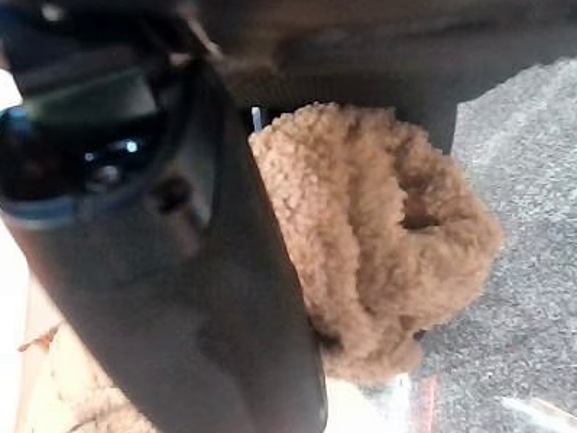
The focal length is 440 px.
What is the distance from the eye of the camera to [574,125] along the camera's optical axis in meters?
0.43

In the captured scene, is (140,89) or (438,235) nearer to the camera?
(140,89)

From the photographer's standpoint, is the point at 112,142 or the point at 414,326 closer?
the point at 112,142

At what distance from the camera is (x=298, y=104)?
0.08m

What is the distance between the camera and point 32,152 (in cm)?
6.0

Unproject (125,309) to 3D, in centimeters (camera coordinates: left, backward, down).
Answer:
(2.4, -6.6, 1.4)

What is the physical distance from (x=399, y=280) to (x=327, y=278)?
0.043 feet

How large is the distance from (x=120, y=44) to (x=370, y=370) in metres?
0.07

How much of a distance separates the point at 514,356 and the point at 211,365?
0.43m

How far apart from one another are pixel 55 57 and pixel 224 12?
22 millimetres

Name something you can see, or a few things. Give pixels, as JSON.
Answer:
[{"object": "fleecy cloth", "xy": [388, 235]}]

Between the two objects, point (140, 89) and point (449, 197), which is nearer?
point (140, 89)

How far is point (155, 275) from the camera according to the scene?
2.50 inches

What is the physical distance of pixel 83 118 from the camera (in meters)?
0.06

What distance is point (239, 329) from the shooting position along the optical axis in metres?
0.07

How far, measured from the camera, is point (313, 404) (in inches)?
3.38

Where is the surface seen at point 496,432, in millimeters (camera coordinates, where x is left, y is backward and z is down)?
(-205, -412, 212)

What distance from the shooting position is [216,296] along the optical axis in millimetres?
69
